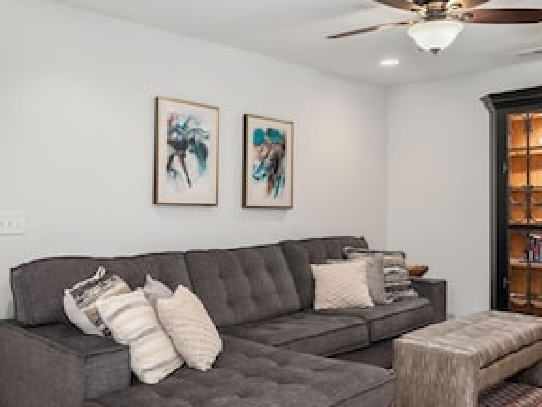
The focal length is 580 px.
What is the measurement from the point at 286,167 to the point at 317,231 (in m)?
0.72

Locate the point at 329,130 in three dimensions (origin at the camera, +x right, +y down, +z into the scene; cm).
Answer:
(54, -68, 544)

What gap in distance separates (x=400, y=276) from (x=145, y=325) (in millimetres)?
2595

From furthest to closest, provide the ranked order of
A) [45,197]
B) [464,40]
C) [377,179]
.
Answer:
[377,179] > [464,40] > [45,197]

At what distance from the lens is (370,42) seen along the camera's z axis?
4425mm

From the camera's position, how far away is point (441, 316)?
4.80 meters

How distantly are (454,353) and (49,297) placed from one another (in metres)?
2.20

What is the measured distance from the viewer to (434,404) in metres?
3.18

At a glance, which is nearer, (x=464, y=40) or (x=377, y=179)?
(x=464, y=40)

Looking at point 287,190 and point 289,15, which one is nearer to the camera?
point 289,15

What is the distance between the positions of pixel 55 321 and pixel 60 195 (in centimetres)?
82

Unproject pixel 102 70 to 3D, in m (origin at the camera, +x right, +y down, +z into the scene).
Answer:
(-1.09, -0.86, 3.74)

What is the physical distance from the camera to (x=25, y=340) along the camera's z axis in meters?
2.87

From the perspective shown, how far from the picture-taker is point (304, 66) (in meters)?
5.19

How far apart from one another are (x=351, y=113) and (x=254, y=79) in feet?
4.33

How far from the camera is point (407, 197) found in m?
5.95

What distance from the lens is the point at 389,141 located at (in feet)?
20.0

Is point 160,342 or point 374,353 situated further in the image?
point 374,353

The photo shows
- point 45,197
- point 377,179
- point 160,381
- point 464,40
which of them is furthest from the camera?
point 377,179

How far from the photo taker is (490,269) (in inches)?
206

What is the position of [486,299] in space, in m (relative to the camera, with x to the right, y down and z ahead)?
(1.98, 0.88, 5.35)

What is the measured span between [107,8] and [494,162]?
10.8 ft

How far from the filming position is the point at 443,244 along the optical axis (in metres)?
5.66
